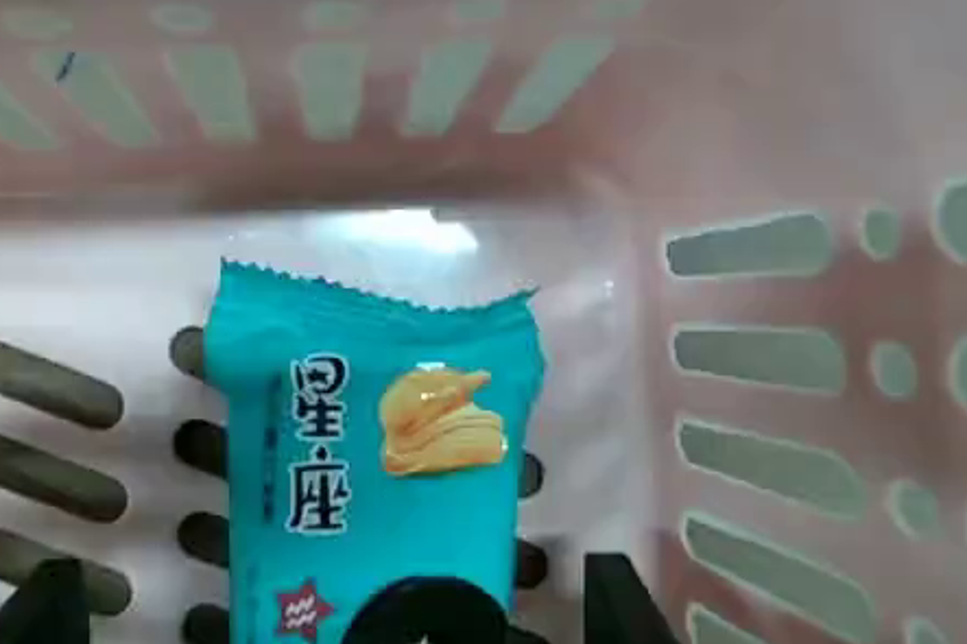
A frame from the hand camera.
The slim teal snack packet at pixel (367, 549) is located 2.7 cm from the end effector's fingertips.
